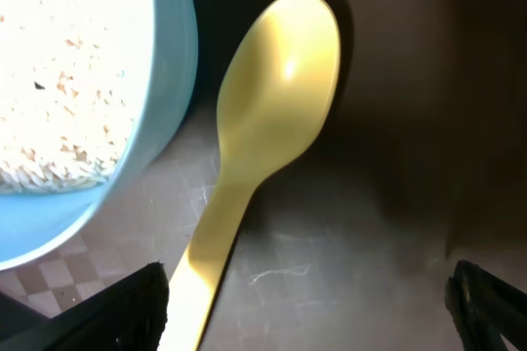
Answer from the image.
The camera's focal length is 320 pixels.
For the fingers to point right at the light blue cup, the wrist-cam view says move up.
Per the wrist feed, pointing the jaws at the yellow spoon needs a move up.
